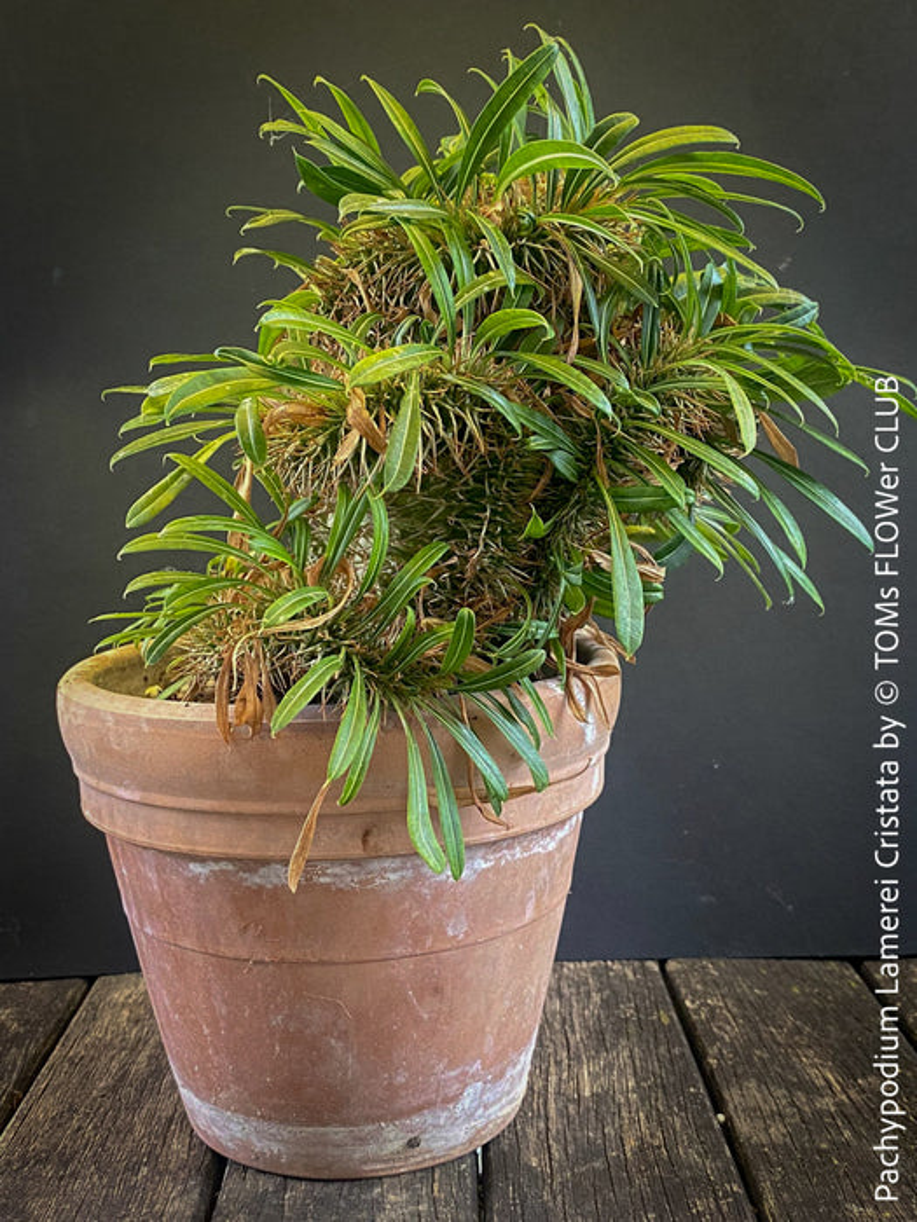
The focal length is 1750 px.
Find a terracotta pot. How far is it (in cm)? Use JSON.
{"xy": [341, 954], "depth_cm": 61.1}
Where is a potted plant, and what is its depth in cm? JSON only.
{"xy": [427, 599], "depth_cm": 62.5}
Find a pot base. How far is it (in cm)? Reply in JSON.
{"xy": [364, 1139], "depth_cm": 63.1}
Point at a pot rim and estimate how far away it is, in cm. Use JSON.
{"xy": [205, 709], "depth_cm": 60.6}
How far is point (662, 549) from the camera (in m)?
0.644
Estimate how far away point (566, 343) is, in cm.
61.6
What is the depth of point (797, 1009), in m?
0.774
